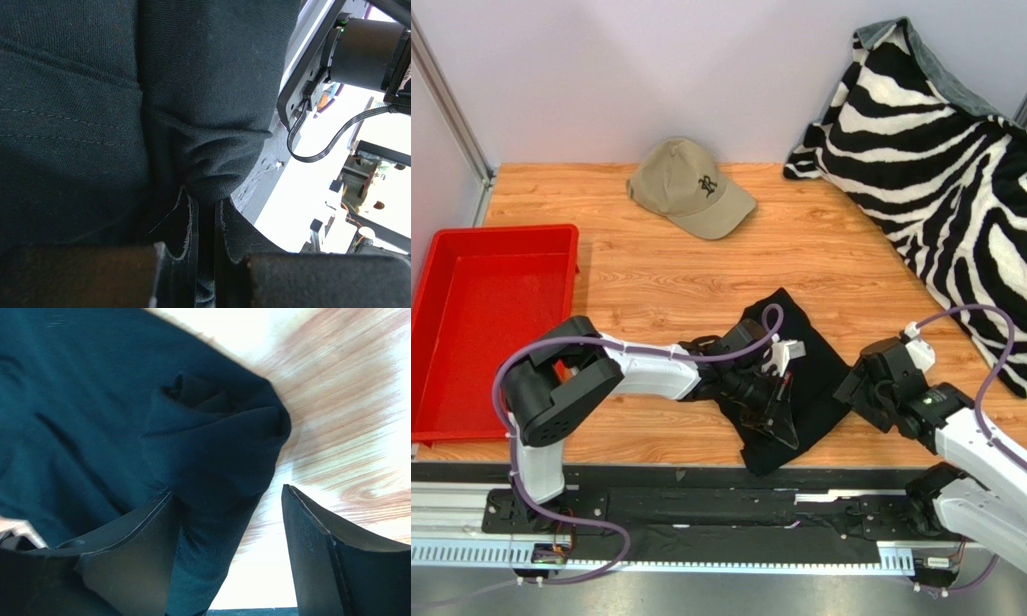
the t-shirt at (x=213, y=442) separation from fingertips - 3.5 centimeters.
